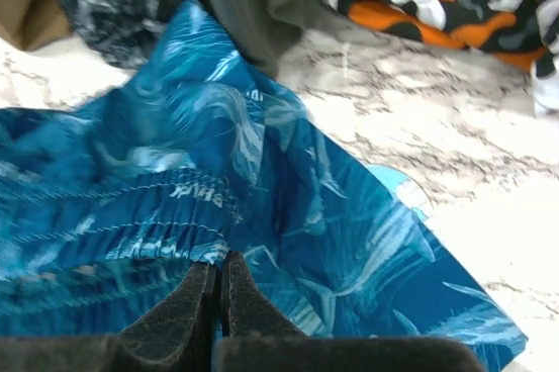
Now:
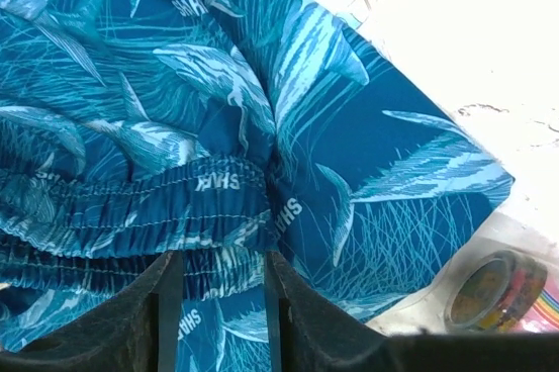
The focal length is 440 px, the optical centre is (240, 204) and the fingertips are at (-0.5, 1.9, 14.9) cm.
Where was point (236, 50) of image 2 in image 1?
[337, 217]
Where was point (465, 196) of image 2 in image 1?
[495, 346]
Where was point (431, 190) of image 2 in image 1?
[472, 339]
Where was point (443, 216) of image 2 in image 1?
[480, 359]
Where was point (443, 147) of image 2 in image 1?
[481, 311]
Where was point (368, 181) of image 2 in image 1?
[432, 328]
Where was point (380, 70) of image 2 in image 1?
[442, 254]
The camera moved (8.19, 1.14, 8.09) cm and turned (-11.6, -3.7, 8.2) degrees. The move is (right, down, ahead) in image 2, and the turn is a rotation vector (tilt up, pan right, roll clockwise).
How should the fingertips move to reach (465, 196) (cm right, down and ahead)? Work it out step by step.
Same point in image 1: (495, 346)
Lens distortion: small
With the camera's turn undone = (495, 346) rotated by (11.6, 3.7, -8.2) degrees = (536, 217)
Parallax in x = 536 - 465 = 71 px
Pixels from centre = 536 - 240 = 296 px
Depth = (focal length · move right - pixels from centre · move ahead) / parallax = (440 · 8.19 - 296 · 8.09) / 71 = (3603.6 - 2394.64) / 71 = 1208.96 / 71 = 17.0 cm
Right of the camera = (x - centre x) · depth / focal length = (465 - 240) · 17.0 / 440 = 8.7 cm
Down from the camera = (y - centre y) · depth / focal length = (196 - 204) · 17.0 / 440 = -0.3 cm
From the fingertips = (right, down, depth) - fingertips = (8.7, -0.3, 17.0) - (-0.5, 1.9, 14.9) = (9.2, -2.2, 2.1) cm
Between the fingers? no
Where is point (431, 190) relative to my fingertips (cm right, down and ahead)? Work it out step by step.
Same point in image 1: (472, 339)
Lens distortion: small
With the camera's turn undone = (472, 339) rotated by (11.6, 3.7, -8.2) degrees = (512, 213)
Parallax in x = 512 - 431 = 81 px
Pixels from centre = 512 - 240 = 272 px
Depth = (focal length · move right - pixels from centre · move ahead) / parallax = (440 · 8.19 - 272 · 8.09) / 81 = (3603.6 - 2200.48) / 81 = 1403.12 / 81 = 17.3 cm
Right of the camera = (x - centre x) · depth / focal length = (431 - 240) · 17.3 / 440 = 7.5 cm
Down from the camera = (y - centre y) · depth / focal length = (190 - 204) · 17.3 / 440 = -0.6 cm
From the fingertips = (right, down, depth) - fingertips = (7.5, -0.6, 17.3) - (-0.5, 1.9, 14.9) = (8.0, -2.5, 2.4) cm
Between the fingers? no
